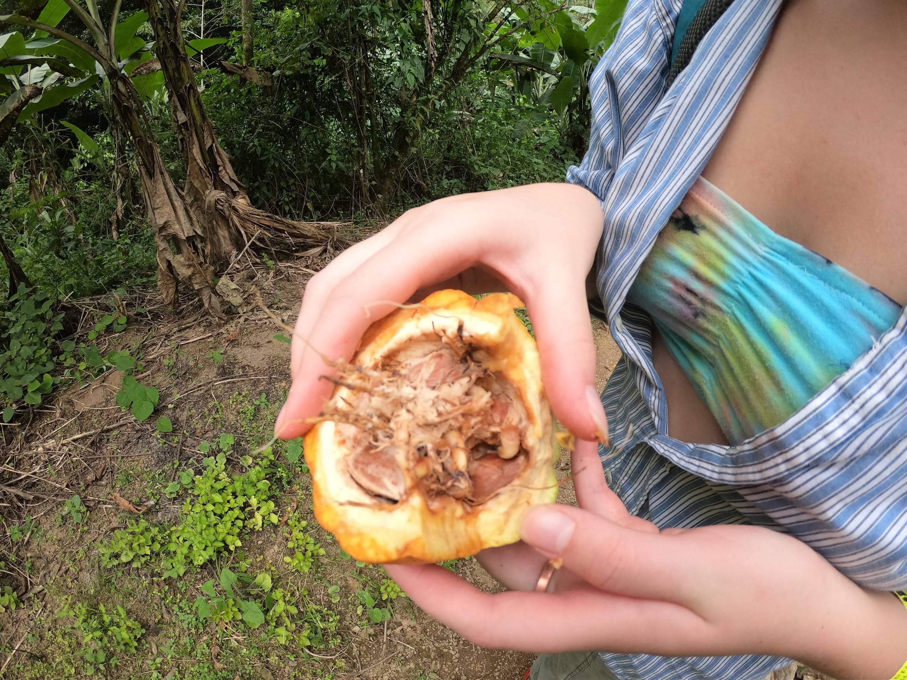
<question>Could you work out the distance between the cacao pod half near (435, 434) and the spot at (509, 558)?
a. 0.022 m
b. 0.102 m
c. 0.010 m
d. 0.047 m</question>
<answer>d</answer>
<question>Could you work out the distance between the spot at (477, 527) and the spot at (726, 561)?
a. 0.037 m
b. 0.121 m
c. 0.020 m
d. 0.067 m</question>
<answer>d</answer>
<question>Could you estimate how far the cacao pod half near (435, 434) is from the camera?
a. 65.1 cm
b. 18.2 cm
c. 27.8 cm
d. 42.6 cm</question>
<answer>b</answer>
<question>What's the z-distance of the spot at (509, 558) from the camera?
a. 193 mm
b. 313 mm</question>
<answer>a</answer>
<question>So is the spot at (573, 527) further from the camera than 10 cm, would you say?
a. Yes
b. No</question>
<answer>a</answer>
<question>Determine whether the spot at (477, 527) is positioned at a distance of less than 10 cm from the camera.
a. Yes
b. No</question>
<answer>b</answer>
